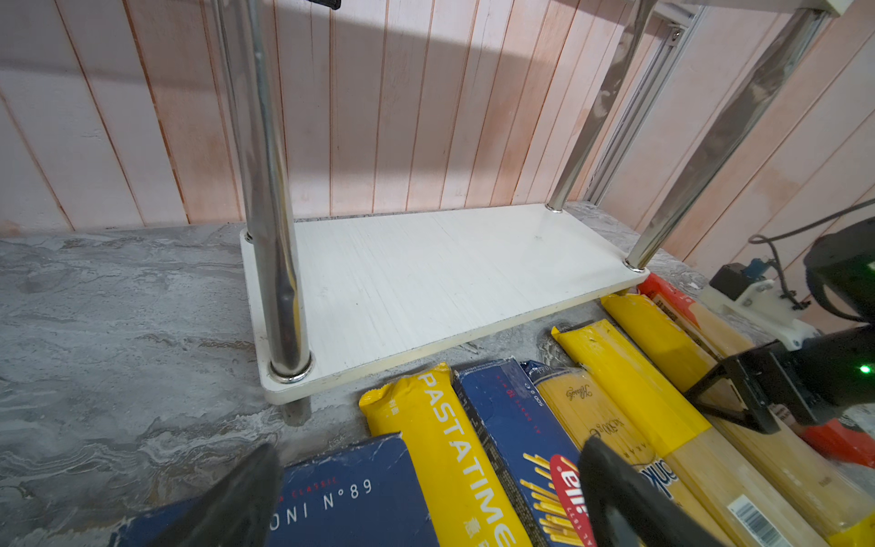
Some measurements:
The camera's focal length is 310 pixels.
Measured against the claw, the wide Barilla box at x=533, y=452 lies right.
For the fingertips to be even with the wide Barilla box at x=533, y=452, the arm must advance 0.09 m.
